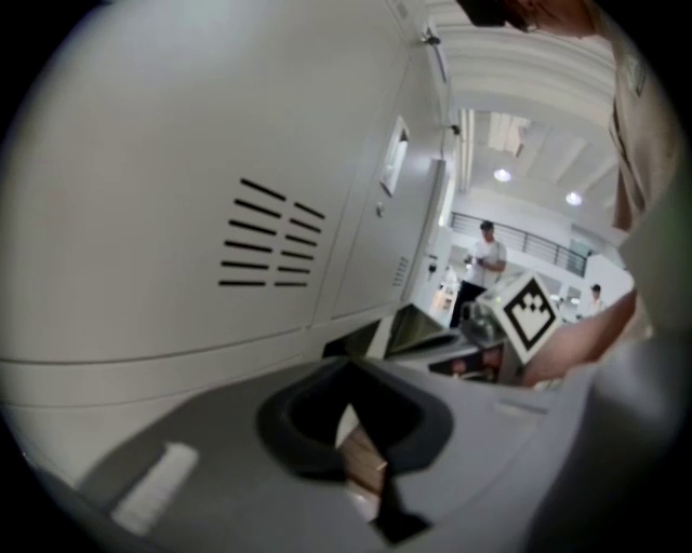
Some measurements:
Say the depth of the surface at <321, 172>.

approx. 10.5 centimetres

depth of the surface at <336, 212>

approx. 13.2 centimetres

distance camera the surface at <389, 148>

approx. 16.1 centimetres

Estimate the distance from the camera to the surface at <377, 274>.

approx. 24.4 centimetres

